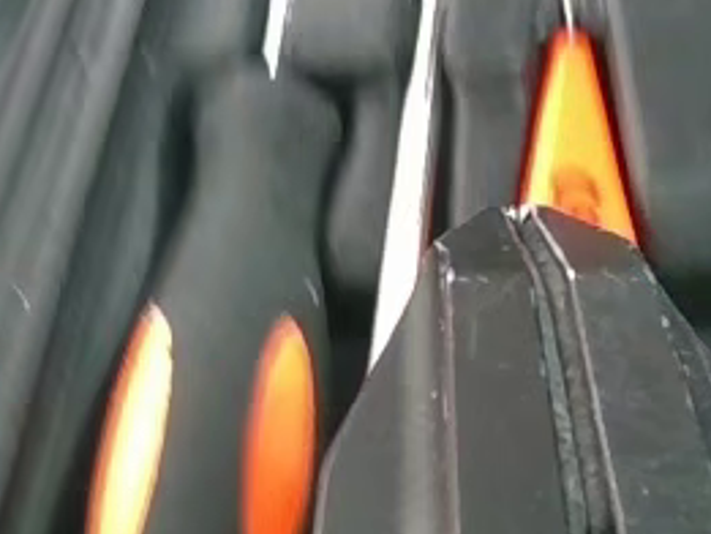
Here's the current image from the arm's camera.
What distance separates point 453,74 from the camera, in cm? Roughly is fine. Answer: Its depth is about 15 cm.
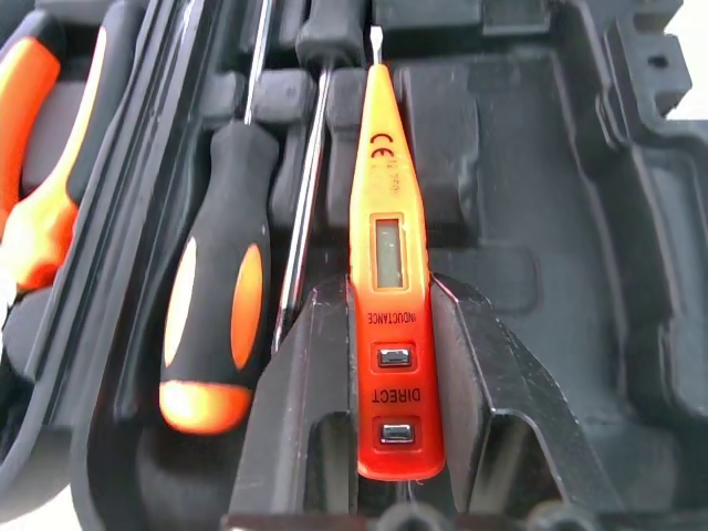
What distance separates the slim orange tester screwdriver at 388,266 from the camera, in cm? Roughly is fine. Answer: Its depth is about 9 cm.
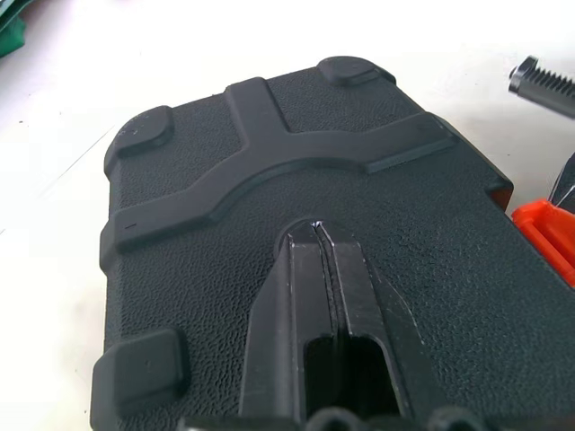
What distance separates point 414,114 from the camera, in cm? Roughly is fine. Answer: Its depth is about 14 cm.
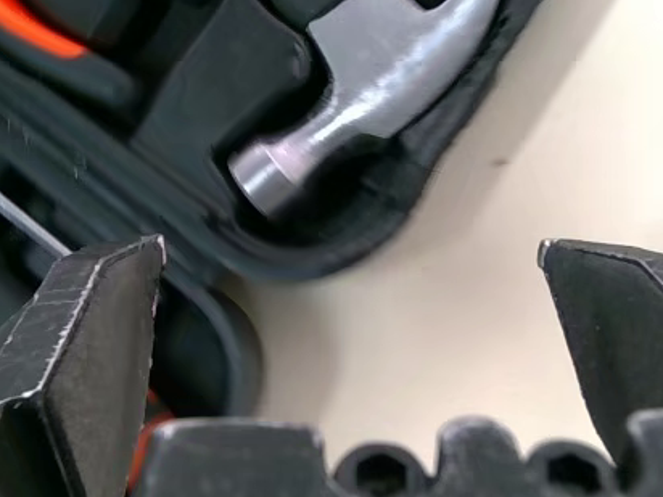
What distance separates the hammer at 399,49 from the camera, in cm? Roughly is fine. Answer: Its depth is about 15 cm.
